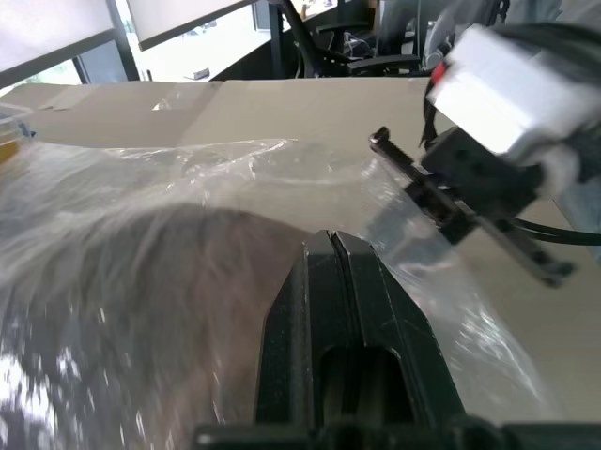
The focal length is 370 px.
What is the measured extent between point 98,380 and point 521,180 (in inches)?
6.45

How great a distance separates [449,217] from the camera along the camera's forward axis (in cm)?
16.9

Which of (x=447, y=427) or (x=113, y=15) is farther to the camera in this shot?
(x=113, y=15)

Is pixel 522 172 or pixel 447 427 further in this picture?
pixel 522 172

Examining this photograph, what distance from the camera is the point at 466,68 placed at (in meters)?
0.123

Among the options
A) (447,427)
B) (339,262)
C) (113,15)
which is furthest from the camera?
(113,15)

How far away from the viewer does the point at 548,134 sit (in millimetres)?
118

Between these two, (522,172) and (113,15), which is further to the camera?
(113,15)

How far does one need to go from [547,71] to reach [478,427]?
0.354ft

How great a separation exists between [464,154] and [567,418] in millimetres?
115

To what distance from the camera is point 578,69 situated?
0.356 ft

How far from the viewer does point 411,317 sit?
0.218 feet

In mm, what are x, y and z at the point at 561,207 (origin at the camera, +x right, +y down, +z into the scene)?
(195, -14, 274)

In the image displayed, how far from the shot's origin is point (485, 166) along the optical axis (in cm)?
14.8

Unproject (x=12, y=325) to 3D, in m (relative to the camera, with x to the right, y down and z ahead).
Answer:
(-0.101, 0.035, 0.128)

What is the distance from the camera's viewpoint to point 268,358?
0.060 meters

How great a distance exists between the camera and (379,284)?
7.1 centimetres

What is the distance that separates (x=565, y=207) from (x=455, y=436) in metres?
0.287

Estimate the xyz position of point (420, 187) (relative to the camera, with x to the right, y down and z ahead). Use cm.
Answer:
(5.6, -1.9, 17.5)

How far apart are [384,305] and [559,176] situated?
114 millimetres

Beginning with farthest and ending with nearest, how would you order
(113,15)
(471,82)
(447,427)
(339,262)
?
1. (113,15)
2. (471,82)
3. (339,262)
4. (447,427)

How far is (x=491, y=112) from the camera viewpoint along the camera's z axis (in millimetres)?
123
